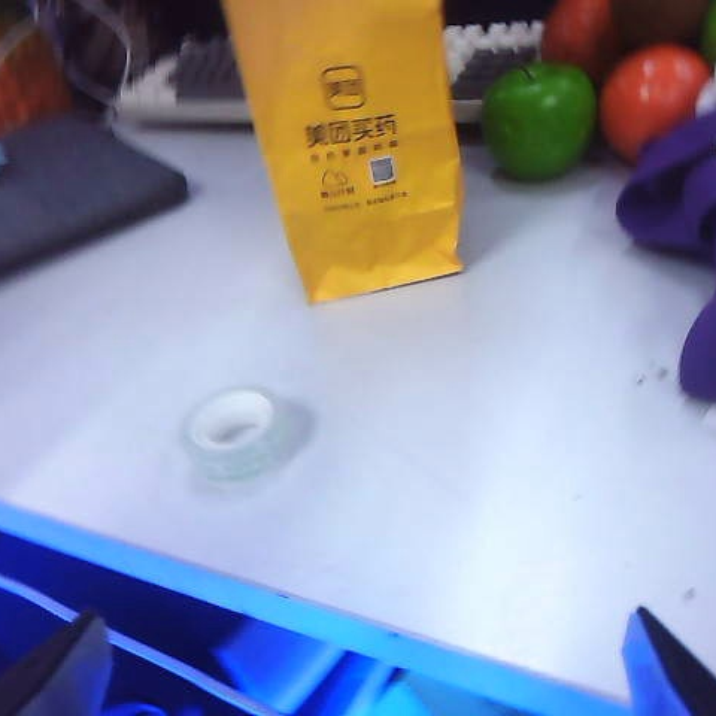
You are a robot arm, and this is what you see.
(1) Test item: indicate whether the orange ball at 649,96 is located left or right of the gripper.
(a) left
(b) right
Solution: (b) right
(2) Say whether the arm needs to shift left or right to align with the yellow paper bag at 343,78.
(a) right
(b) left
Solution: (b) left
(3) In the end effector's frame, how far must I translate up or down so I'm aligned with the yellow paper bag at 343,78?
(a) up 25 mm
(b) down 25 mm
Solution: (a) up 25 mm
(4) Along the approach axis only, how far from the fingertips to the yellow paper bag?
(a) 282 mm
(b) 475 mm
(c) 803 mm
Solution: (a) 282 mm
